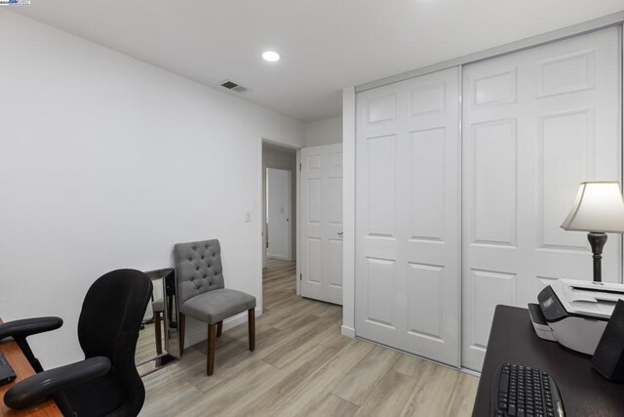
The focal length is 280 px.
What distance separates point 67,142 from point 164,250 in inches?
41.5

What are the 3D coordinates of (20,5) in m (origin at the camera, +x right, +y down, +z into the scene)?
(-1.71, -1.19, 1.65)

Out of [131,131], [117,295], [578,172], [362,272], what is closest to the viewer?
[117,295]

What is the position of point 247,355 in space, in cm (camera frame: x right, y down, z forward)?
(-57, 130, 249)

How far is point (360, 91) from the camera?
2779 millimetres

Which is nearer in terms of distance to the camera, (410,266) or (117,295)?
(117,295)

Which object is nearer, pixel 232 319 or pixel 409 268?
pixel 409 268

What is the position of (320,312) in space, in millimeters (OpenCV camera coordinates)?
(103, 1297, 3502)

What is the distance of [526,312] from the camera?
1.36 meters

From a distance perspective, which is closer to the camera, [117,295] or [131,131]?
[117,295]

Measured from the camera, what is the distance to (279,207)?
6.57m

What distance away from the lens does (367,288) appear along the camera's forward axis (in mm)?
2762

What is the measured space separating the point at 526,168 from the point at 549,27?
93 centimetres

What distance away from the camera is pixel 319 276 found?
3.90m

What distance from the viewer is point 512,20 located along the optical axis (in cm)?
180

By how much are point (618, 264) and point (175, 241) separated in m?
3.26

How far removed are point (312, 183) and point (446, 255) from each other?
2073mm

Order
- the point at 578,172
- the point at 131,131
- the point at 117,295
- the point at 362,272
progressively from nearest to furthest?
1. the point at 117,295
2. the point at 578,172
3. the point at 131,131
4. the point at 362,272

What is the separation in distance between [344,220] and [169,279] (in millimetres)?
1719

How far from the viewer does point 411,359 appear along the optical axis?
2.44 meters

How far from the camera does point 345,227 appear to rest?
9.49 ft

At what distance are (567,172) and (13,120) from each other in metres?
3.57

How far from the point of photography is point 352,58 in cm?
228
